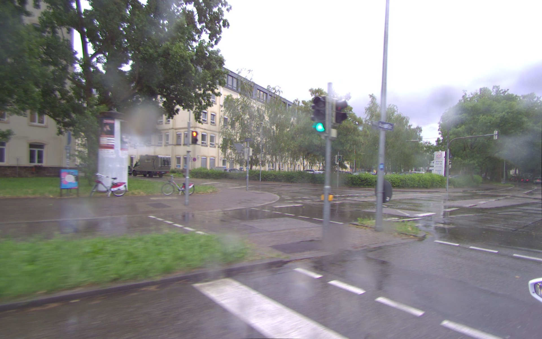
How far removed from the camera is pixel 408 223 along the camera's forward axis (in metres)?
7.69

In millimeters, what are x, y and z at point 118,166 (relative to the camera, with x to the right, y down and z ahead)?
(-7992, -244, 14392)

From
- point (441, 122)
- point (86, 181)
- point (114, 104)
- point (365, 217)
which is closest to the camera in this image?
point (365, 217)

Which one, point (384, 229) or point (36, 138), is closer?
point (384, 229)

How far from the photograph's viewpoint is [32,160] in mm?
27199

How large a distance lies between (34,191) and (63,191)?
1.06 metres

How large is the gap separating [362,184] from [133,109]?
22.9 m

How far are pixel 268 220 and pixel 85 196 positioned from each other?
9505 millimetres

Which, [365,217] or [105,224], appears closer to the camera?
[365,217]

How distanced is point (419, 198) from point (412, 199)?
27.1 inches

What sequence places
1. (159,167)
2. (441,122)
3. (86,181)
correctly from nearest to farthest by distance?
(86,181) < (159,167) < (441,122)

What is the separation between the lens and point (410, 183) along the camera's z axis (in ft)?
95.3

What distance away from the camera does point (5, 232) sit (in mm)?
25157

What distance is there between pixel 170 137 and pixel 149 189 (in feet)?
112

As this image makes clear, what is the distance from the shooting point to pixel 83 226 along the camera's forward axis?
16.9 meters

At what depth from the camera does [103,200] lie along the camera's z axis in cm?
1172

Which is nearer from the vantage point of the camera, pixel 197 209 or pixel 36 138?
pixel 197 209

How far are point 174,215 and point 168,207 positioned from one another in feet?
14.8

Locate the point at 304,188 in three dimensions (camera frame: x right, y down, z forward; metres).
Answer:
(3.63, 1.84, 32.45)

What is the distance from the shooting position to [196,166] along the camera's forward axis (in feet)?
136

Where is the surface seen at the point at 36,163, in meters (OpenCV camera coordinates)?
(-23.11, -0.77, 27.11)

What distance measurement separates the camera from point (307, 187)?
1273 inches

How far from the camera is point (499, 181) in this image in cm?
5773
